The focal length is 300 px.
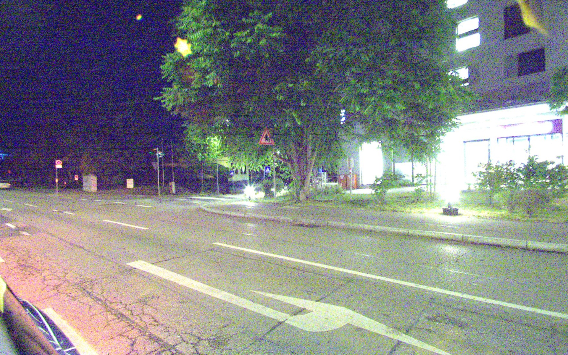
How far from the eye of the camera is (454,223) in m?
7.30

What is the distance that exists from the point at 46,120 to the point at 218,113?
39008 mm

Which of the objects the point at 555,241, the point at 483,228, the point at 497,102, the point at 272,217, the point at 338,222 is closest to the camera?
the point at 555,241

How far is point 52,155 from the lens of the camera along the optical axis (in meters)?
35.6

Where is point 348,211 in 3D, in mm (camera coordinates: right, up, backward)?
(2321, -1138, -9901)

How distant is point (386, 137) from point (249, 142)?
6256 millimetres

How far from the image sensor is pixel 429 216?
329 inches

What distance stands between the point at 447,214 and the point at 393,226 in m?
2.47

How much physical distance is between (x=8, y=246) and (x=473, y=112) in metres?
19.4

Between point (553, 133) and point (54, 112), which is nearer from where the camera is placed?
point (553, 133)

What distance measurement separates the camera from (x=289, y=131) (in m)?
10.7

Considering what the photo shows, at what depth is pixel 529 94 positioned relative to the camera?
53.5 feet

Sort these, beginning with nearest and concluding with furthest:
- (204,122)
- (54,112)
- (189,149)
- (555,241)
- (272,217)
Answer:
(555,241) < (272,217) < (204,122) < (189,149) < (54,112)

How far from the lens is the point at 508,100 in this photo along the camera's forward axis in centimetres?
1693

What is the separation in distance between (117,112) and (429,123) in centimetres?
3178

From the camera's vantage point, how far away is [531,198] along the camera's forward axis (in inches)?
305

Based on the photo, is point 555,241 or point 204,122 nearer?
point 555,241

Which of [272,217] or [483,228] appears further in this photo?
[272,217]

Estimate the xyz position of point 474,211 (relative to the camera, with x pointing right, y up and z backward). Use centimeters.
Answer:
(588, -104, -889)

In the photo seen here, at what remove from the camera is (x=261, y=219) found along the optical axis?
9.85 metres

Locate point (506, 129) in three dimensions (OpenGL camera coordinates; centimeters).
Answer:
(1312, 266, -1707)

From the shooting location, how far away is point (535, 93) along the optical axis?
16115 mm

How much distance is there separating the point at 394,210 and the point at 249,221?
4.76 m
